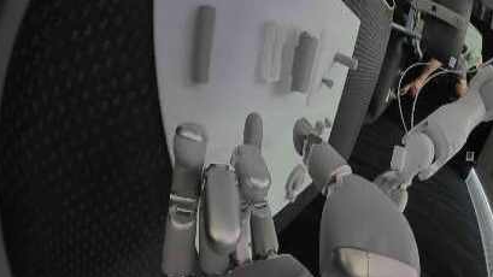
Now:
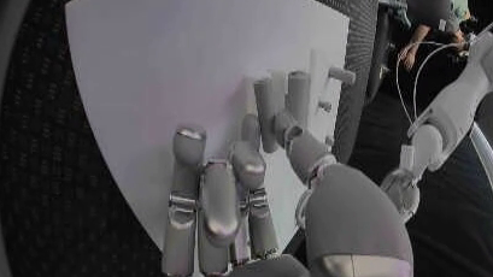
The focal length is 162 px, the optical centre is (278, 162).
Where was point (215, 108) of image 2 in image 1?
[241, 31]
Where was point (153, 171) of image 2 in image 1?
[183, 51]
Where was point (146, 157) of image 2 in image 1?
[182, 36]
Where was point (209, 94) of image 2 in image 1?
[239, 17]
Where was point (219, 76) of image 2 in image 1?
[250, 9]
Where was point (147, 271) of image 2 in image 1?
[143, 153]
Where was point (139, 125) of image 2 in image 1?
[185, 10]
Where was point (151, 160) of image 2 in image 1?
[184, 42]
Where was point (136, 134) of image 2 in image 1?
[181, 15]
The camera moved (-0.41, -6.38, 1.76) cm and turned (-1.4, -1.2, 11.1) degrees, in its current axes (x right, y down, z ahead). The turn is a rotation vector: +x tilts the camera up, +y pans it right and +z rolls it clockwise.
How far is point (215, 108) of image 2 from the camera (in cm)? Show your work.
Match in image 1: (241, 31)
Lens distortion: too large to triangulate
Estimated depth ≈ 11.5 cm
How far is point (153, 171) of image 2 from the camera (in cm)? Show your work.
Match in image 1: (183, 51)
Lens distortion: too large to triangulate
Estimated depth ≈ 8.9 cm
